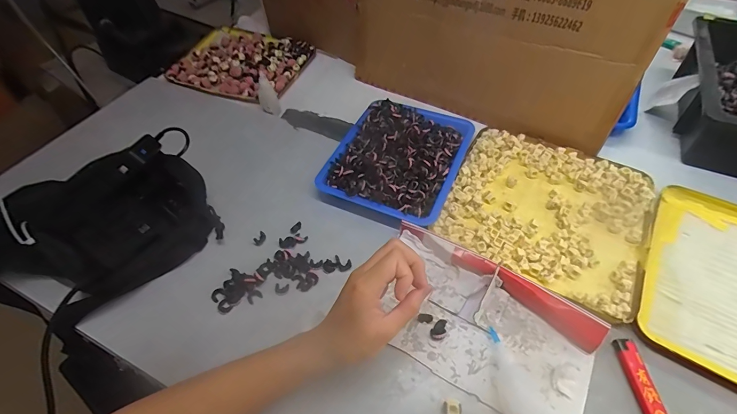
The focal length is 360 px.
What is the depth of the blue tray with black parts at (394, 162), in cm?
52.1
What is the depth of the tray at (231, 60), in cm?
71.9
